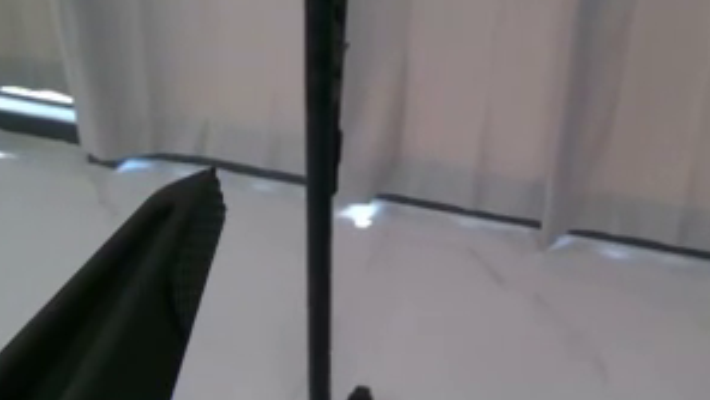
If you stretched a string from the surface at <296, 374> straight to the surface at <648, 41>, how long would it be? No need to be exact. Reply in plain English.
Answer: Roughly 0.8 m.
What's the as-the-crow-flies distance from the surface at <605, 142> to the surface at <281, 87>? No need to be exact. Reply in plain English.
Answer: roughly 0.7 m
Depth ordering question: the surface at <418, 367> in front of the surface at <459, 120> relative to the camera?
Answer: yes
In this picture, how far from the camera is the surface at <464, 243>? No need to be exact. Reply in plain English.
Answer: I'd say 1.5 m.
What is the distance between the surface at <464, 243> and the surface at <418, 367>, measured point to point? No need to be exact. Reply in plain English.
Answer: Roughly 0.4 m.
Determine whether the surface at <296, 374> or the surface at <605, 142> is closer to the camera. Reply in plain English.
Answer: It looks like the surface at <296, 374> is nearer.
Pick the nearer of the surface at <648, 41> and the surface at <281, 87>. Reply in plain English.
Answer: Should be the surface at <648, 41>.
